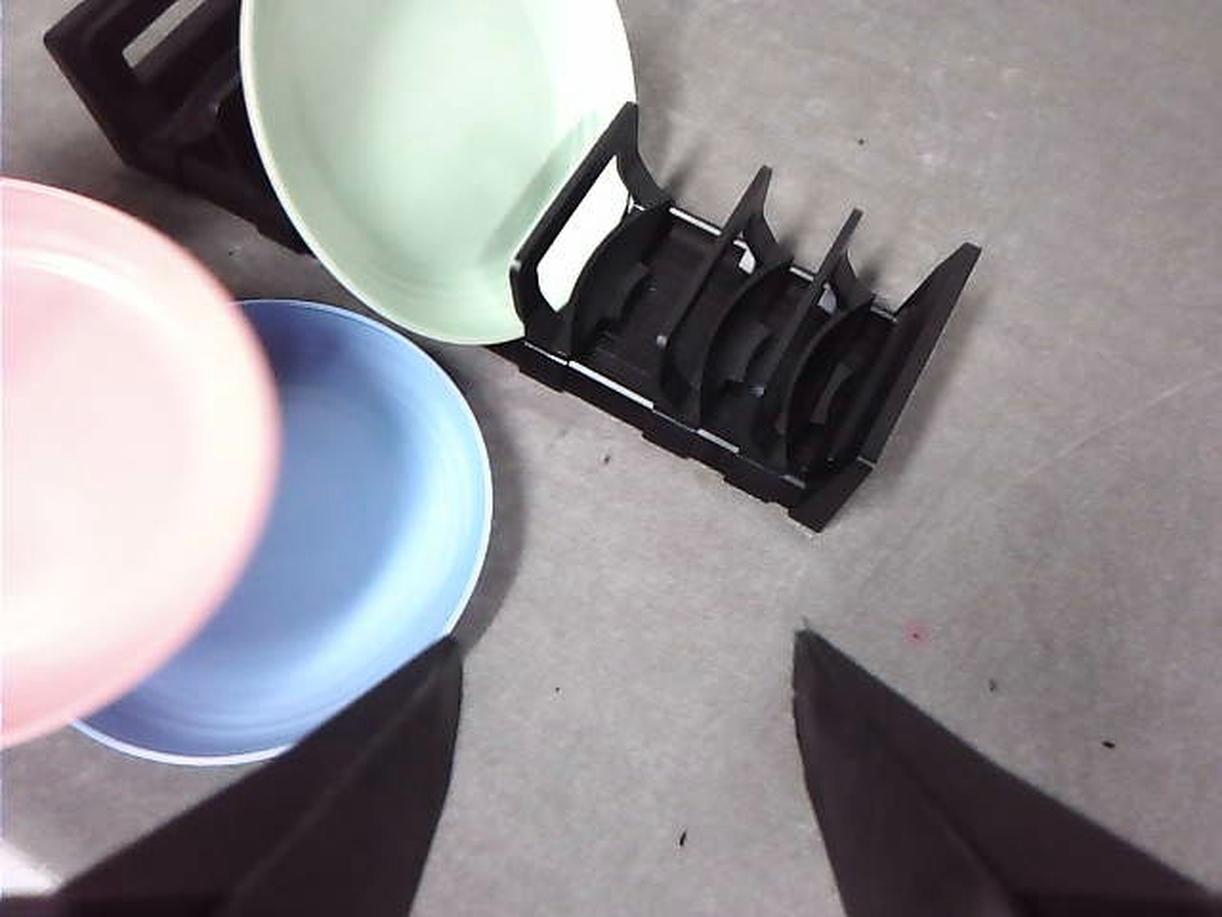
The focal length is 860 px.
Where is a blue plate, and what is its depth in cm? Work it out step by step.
Pixel: (363, 574)
Opposite edges: (235, 761), (400, 337)
Span in pixels = sqrt((400 - 235)**2 + (761 - 337)**2) = 455 px
Actual span ~ 18.3 cm
Depth = focal length * actual span / span in pixels = 860 * 18.3 / 455 = 34.6 cm
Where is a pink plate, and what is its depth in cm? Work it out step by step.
Pixel: (142, 421)
Opposite edges: (139, 224), (139, 681)
Span in pixels = 681 - 224 = 457 px
Actual span ~ 16.5 cm
Depth = focal length * actual span / span in pixels = 860 * 16.5 / 457 = 31.1 cm
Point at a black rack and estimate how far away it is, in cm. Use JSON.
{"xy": [770, 371], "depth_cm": 33.7}
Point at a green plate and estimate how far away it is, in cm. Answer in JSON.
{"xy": [422, 128], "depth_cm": 37.6}
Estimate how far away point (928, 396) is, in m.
0.422
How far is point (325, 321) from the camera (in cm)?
38.9
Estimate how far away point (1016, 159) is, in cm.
48.2
